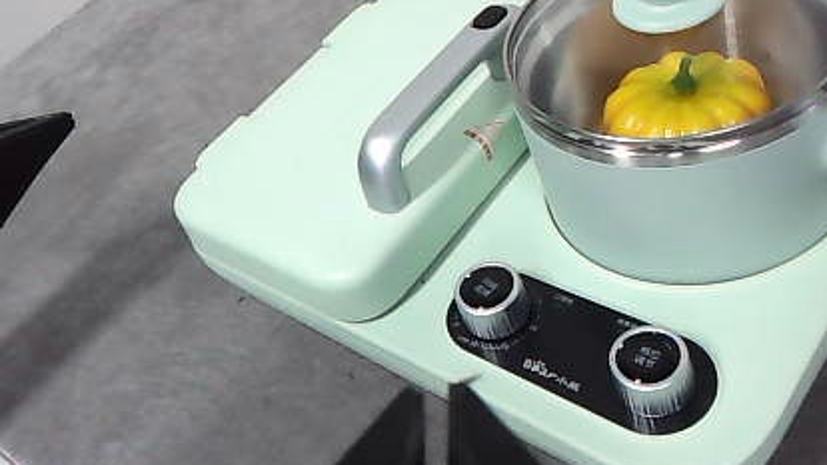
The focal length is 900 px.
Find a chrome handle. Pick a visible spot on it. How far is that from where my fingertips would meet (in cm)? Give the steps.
Where the fingertips would meet: pixel (438, 416), depth ≈ 12.3 cm
Chrome handle: pixel (476, 44), depth ≈ 47.6 cm
Forward = object depth - fingertip depth = 47.6 - 12.3 = 35.3 cm
Right of the fingertips ≈ 2.3 cm
Down from the fingertips ≈ -11.2 cm
Straight-line distance = √(forward² + right² + down²) = √(35.3² + 2.3² + (-11.2)²) = 37.1 cm
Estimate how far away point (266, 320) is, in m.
0.56
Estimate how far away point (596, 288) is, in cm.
43.3
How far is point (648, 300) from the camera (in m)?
0.42
